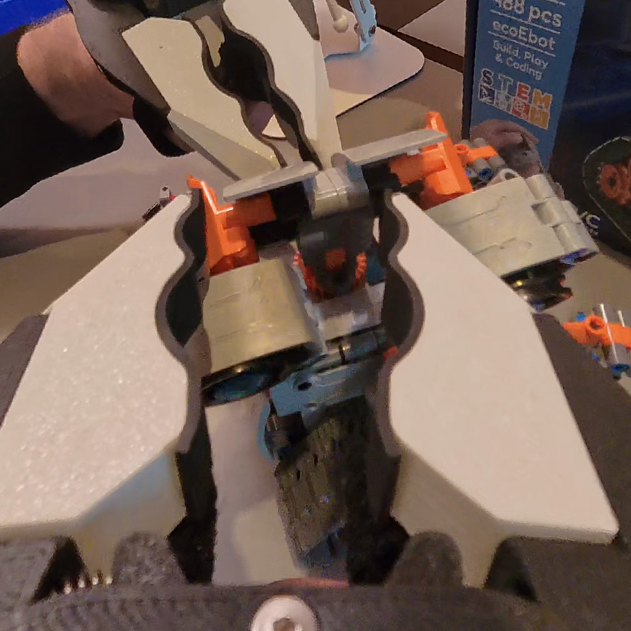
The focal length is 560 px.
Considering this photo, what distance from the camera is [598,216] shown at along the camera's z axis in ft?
1.08

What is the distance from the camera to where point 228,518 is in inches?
11.16

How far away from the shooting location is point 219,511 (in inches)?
11.22

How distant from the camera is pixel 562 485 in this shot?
0.07m

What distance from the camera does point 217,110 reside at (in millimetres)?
191

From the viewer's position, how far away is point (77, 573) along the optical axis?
66mm
